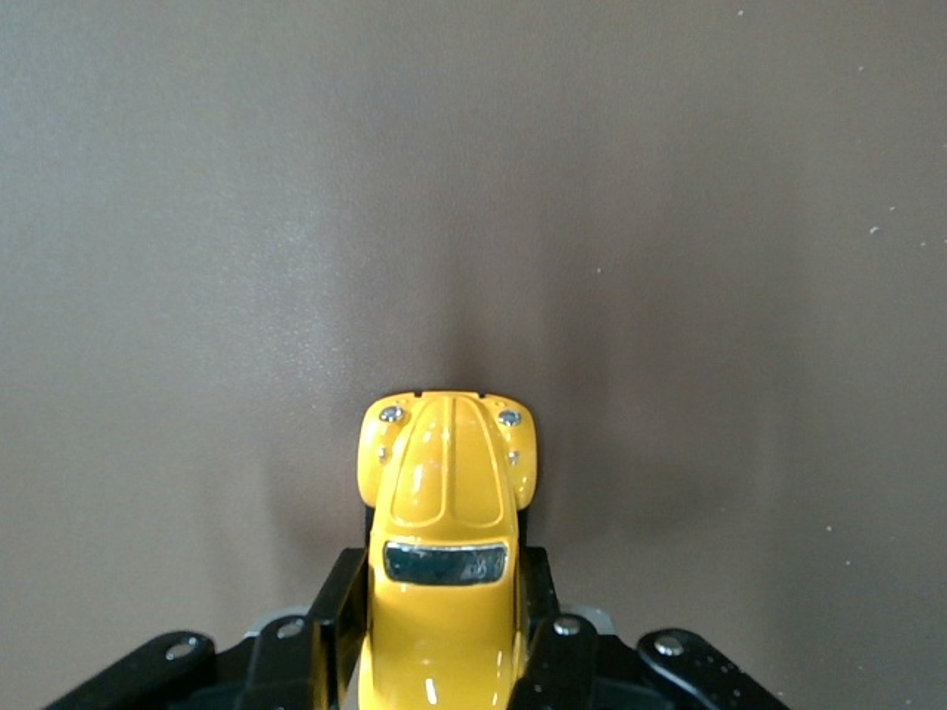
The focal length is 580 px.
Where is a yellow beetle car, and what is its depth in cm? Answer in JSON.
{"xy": [446, 457], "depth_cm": 14.1}
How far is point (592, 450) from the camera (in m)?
0.168
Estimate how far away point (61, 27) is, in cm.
15.0
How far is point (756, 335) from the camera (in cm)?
16.7
